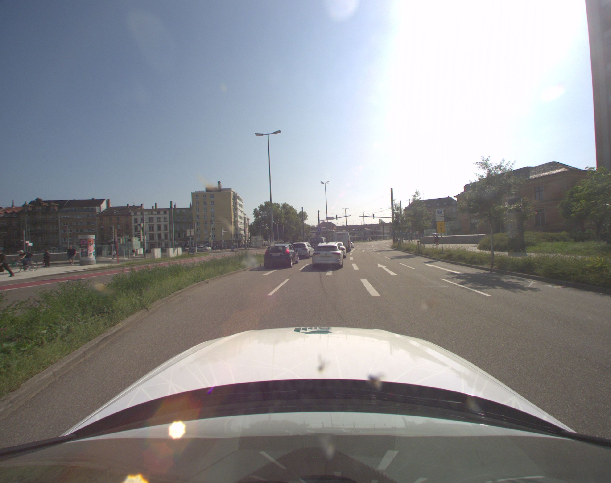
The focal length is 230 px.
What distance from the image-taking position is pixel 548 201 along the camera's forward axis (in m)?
39.9

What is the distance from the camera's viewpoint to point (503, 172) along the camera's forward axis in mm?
11022

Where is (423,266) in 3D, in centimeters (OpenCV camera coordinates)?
(636, 145, 1283)

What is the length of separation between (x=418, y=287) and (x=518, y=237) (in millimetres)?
16730

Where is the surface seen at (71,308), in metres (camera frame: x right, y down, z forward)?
(-5.14, 1.45, 4.92)

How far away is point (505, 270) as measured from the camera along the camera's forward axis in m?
9.70

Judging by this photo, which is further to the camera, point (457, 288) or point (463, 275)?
point (463, 275)

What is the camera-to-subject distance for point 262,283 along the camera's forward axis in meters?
8.41

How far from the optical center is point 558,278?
7.46m

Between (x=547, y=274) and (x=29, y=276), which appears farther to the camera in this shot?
(x=29, y=276)

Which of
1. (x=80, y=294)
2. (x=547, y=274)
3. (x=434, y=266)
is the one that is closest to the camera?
(x=80, y=294)

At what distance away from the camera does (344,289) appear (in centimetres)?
710

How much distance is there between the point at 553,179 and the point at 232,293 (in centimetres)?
5584

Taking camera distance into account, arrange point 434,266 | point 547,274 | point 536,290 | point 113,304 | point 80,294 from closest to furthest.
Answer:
point 113,304 → point 80,294 → point 536,290 → point 547,274 → point 434,266

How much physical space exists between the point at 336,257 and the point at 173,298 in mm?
7942

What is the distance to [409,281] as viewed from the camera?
836 cm

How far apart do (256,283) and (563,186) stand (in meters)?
54.1

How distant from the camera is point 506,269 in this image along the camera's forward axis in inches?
394

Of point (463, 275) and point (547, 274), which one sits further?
point (463, 275)

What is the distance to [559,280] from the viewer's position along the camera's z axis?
7.36m

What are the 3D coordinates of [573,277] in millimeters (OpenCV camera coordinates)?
(8025, 1130, 6961)

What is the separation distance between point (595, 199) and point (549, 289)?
1383 centimetres

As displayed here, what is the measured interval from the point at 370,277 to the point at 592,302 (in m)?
5.65
